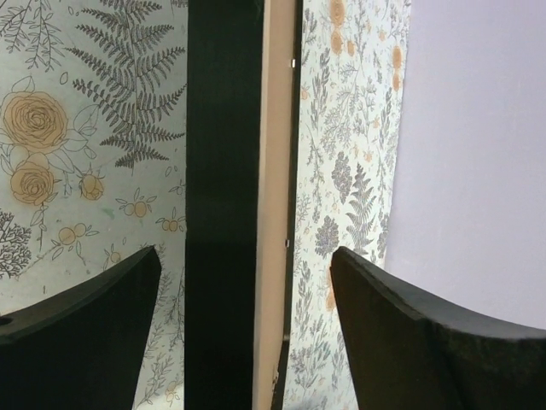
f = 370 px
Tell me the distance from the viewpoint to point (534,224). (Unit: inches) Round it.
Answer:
22in
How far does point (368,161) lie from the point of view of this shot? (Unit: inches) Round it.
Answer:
24in
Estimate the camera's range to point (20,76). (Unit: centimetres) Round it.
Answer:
22cm
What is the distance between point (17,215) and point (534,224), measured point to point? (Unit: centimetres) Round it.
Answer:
63cm
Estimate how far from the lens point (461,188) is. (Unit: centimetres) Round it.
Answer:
62cm
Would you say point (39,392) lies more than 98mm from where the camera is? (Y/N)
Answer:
N
